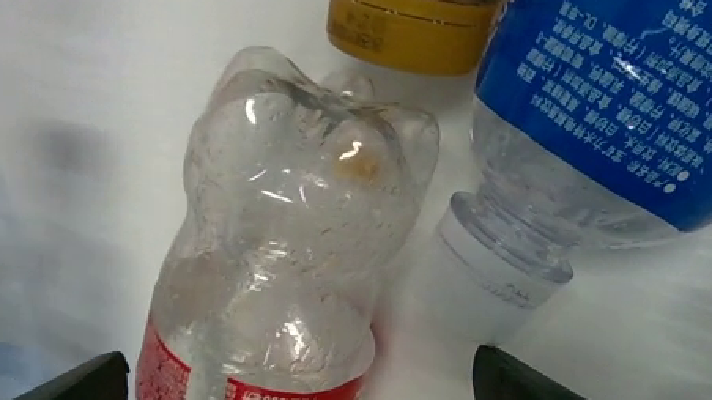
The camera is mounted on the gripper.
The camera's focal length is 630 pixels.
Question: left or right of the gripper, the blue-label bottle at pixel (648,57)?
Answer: Right.

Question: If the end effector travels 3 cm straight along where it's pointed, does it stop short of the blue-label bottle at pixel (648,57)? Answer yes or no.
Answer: No.

